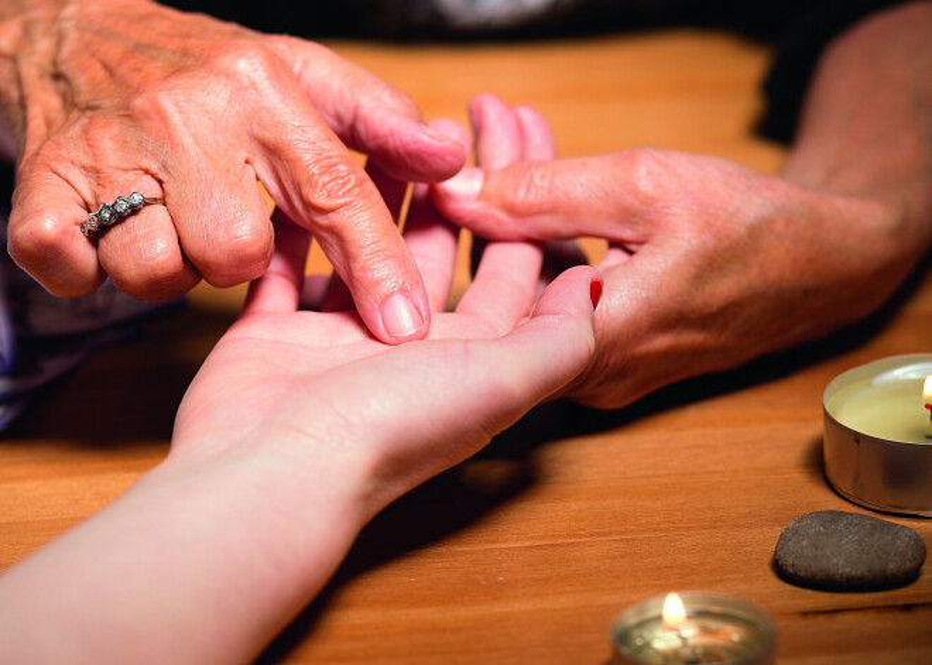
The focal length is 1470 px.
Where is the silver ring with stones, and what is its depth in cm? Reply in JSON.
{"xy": [116, 212], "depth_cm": 34.4}
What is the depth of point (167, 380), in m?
0.403
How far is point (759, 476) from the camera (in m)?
0.347
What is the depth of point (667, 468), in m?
0.351
